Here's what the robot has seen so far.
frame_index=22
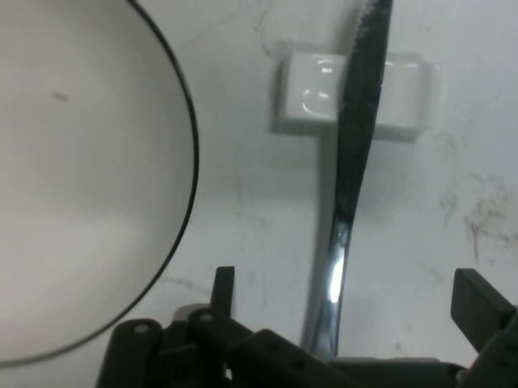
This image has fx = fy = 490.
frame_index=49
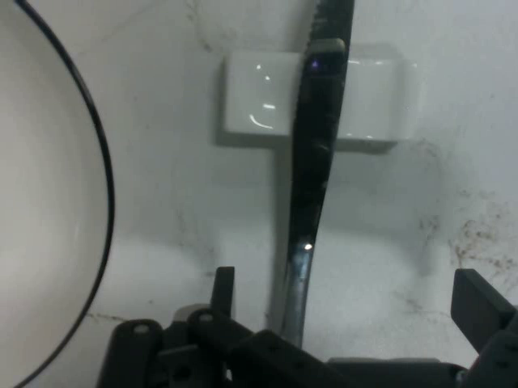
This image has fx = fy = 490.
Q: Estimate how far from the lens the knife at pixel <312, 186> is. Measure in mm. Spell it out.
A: Two hundred millimetres.
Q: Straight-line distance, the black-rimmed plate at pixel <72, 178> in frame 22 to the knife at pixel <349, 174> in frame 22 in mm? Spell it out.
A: One hundred thirty-eight millimetres.
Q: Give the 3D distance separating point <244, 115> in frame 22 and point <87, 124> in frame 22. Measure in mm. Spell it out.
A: Seventy-eight millimetres.
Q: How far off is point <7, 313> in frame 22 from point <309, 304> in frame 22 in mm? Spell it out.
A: One hundred forty-nine millimetres.
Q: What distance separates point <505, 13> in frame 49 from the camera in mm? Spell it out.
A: Two hundred three millimetres.
